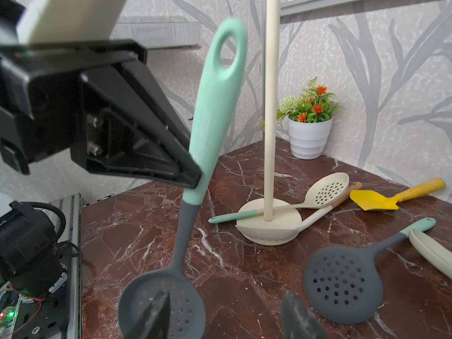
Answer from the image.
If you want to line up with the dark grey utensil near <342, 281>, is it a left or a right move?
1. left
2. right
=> 2. right
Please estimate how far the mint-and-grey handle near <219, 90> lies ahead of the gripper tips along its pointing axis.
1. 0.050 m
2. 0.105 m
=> 1. 0.050 m
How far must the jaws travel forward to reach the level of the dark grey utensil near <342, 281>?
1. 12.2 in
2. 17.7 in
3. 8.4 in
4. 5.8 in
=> 4. 5.8 in
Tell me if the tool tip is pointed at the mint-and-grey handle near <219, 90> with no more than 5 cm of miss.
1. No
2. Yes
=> 1. No
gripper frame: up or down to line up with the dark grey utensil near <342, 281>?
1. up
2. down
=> 2. down
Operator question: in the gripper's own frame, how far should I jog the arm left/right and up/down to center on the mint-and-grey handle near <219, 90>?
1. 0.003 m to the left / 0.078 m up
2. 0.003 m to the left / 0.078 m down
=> 1. 0.003 m to the left / 0.078 m up
